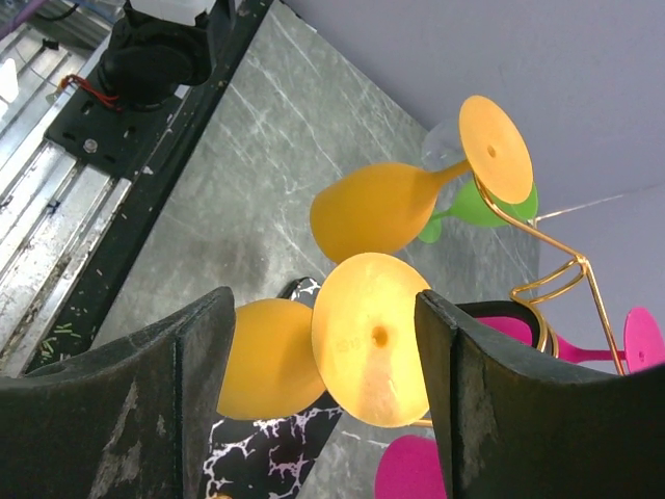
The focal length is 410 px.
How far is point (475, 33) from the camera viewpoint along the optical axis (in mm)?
579

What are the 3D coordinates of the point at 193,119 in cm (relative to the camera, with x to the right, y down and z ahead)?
(-16.5, -14.3, 45.8)

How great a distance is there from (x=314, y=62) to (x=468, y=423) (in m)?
0.58

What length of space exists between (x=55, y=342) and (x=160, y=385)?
32.7cm

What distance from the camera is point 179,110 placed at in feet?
1.47

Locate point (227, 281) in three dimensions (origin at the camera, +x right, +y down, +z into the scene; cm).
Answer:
(-12.1, 3.7, 43.5)

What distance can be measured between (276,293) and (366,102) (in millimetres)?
342

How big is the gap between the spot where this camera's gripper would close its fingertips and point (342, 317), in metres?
0.03

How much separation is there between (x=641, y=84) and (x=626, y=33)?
0.09 metres

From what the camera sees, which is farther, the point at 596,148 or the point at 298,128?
the point at 596,148

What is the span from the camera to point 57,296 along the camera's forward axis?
34.0 cm

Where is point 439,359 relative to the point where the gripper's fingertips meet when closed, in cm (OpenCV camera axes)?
(3.1, 1.5, -3.5)

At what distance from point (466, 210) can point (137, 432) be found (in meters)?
0.54

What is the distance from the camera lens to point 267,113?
514mm

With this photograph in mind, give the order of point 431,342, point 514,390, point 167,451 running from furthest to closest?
point 431,342
point 167,451
point 514,390

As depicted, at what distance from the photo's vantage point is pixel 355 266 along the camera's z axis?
0.596 ft

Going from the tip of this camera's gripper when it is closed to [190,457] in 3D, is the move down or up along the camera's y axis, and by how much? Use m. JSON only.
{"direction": "down", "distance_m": 0.040}

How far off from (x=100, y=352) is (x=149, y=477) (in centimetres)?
2.9

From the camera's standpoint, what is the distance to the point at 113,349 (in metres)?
0.09

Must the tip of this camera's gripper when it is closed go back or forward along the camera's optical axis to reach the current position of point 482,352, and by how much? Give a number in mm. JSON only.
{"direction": "back", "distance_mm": 65}

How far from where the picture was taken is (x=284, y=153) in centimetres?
51.6

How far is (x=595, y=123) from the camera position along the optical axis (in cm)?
65.7

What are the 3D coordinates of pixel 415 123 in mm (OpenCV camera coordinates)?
(128, -211, 697)

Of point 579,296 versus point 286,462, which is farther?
point 579,296

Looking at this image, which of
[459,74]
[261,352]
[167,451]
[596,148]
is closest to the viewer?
[167,451]

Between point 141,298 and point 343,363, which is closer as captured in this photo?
point 343,363

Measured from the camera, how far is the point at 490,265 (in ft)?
2.46
